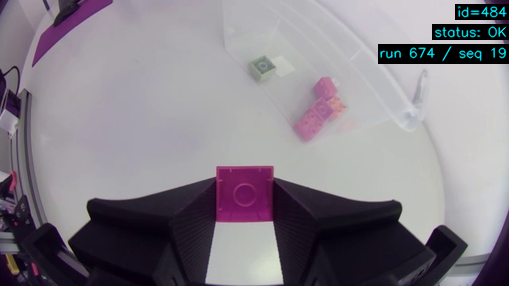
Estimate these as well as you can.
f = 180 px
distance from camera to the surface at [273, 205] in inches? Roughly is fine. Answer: 4
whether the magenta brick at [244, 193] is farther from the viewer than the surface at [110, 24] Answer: no
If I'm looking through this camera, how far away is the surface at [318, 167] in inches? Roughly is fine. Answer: 10
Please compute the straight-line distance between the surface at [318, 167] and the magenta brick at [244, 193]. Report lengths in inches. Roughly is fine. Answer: 8
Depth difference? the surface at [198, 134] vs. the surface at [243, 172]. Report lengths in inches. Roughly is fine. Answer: 6
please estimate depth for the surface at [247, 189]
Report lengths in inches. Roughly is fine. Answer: 4
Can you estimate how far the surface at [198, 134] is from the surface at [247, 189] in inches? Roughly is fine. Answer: 6
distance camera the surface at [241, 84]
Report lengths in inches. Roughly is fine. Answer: 11
